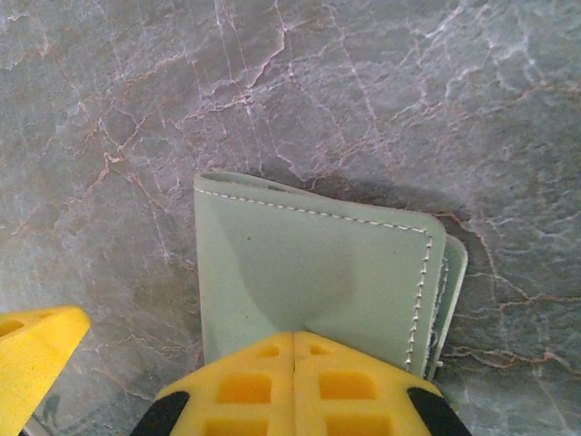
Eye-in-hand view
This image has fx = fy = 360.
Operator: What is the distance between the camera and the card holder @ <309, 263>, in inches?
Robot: 4 inches
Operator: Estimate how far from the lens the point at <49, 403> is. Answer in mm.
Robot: 284 millimeters
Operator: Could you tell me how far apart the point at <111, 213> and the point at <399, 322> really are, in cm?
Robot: 14 centimeters
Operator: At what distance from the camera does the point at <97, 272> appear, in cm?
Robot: 19 centimeters
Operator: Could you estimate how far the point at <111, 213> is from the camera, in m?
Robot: 0.17 meters
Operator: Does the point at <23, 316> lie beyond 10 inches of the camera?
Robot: nope
